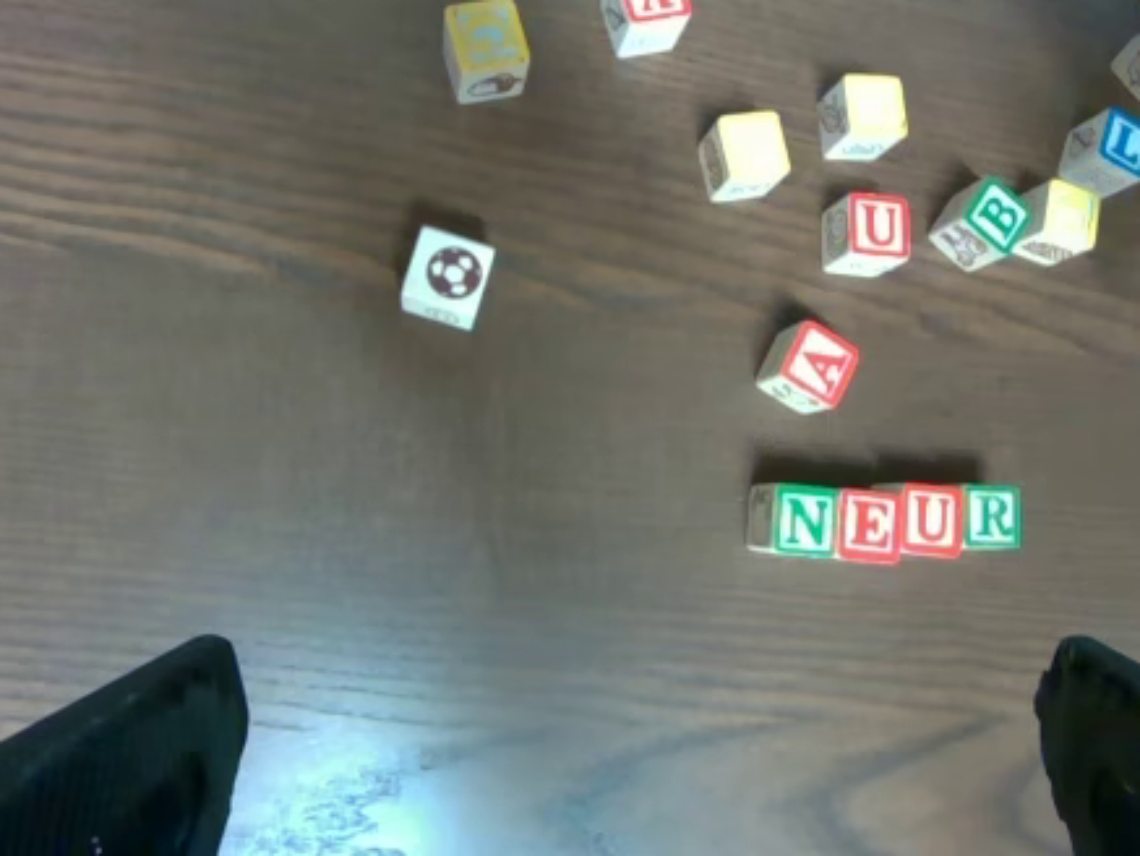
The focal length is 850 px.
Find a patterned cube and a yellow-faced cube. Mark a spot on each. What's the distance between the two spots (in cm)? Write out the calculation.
Patterned cube: at (870, 217), depth ≈ 38.7 cm
Yellow-faced cube: at (486, 48), depth ≈ 35.4 cm
Difference in the image plane ≈ 18.2 cm
Depth difference = 38.7 - 35.4 = 3.3 cm
Straight-line distance = √(difference in the image plane² + depth difference²) = √(18.2² + 3.3²) = 18.5 cm
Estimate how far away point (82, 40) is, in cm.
34.1
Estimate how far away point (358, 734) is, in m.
0.33
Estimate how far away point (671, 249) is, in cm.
39.3
